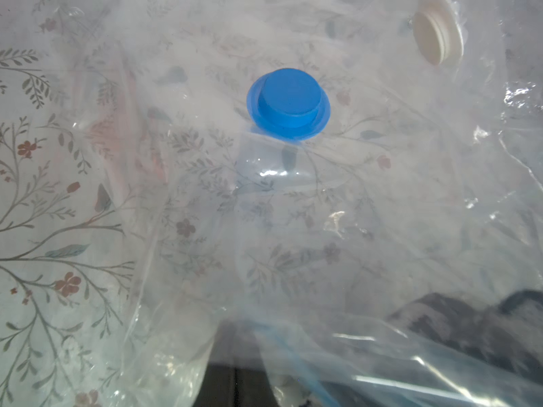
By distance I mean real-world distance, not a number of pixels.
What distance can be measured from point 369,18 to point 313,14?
0.068 metres

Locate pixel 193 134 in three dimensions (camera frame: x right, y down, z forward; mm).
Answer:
(-70, -57, 193)

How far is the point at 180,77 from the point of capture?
7.94 inches

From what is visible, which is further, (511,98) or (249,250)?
(511,98)

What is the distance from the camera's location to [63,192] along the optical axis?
0.159 m

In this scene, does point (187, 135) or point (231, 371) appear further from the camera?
point (187, 135)

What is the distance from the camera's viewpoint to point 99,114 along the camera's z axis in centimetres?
17.8

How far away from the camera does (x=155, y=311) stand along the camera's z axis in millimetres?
162

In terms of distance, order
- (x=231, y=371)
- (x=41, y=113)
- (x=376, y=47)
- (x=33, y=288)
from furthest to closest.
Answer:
1. (x=376, y=47)
2. (x=41, y=113)
3. (x=33, y=288)
4. (x=231, y=371)

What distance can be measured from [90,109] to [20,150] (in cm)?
6.0

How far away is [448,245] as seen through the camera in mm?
231

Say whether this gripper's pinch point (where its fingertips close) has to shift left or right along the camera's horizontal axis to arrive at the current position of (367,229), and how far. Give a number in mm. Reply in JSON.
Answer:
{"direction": "right", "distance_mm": 96}

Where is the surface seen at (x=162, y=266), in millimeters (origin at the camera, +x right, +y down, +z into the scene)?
(-86, 46, 168)

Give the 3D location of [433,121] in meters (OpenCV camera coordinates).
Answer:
(0.168, -0.081, 0.263)

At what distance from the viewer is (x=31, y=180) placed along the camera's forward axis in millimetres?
155

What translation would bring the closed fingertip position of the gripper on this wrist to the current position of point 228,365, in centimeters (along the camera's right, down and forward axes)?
(-0.1, -0.3, -2.6)

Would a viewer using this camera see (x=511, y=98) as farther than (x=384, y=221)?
Yes

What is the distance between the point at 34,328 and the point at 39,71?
0.197 metres

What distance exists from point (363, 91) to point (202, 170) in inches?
7.33

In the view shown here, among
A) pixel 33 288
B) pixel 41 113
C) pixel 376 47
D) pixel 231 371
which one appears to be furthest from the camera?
pixel 376 47

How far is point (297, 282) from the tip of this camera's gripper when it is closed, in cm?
10.3

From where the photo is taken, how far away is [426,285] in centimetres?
21.8

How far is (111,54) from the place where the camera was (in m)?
0.190

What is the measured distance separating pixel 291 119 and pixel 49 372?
244mm

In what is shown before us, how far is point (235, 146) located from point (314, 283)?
12.9 cm

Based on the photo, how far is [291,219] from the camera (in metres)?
0.201

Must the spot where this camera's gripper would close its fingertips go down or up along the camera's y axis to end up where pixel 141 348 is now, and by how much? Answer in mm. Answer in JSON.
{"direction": "down", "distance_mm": 48}
